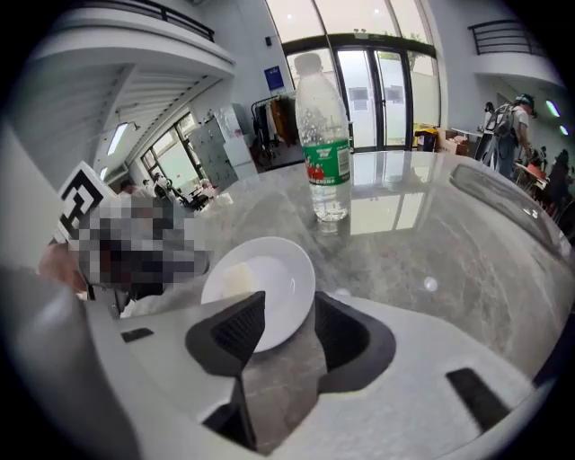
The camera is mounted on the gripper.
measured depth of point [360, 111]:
222.0 cm
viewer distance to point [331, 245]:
18.5 cm
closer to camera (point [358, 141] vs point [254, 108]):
point [254, 108]
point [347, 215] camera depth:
22.3 cm
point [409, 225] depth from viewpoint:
16.7 cm
